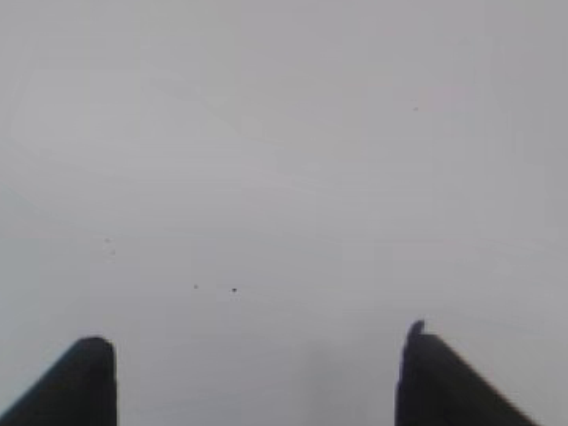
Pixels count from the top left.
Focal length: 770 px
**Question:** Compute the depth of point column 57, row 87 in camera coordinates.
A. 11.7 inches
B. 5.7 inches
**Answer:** A.

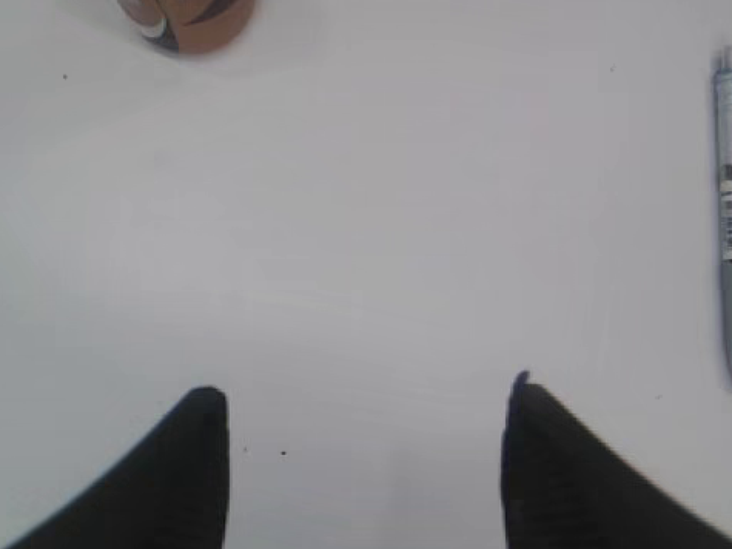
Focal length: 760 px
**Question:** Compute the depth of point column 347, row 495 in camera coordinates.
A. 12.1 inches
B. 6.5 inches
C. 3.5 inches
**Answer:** A.

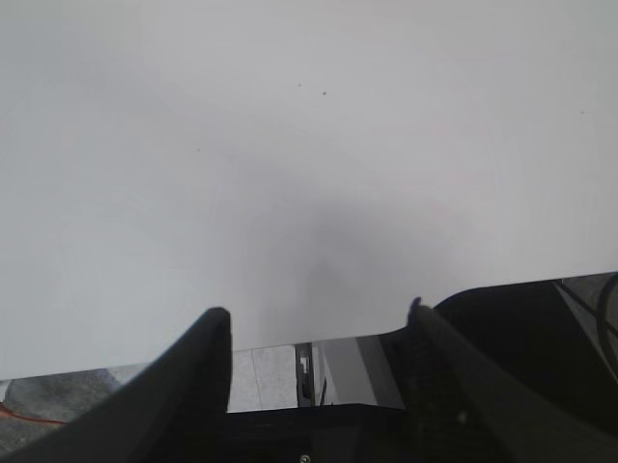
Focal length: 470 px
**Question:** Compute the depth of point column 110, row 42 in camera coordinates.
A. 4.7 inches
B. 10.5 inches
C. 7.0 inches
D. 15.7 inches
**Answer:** B.

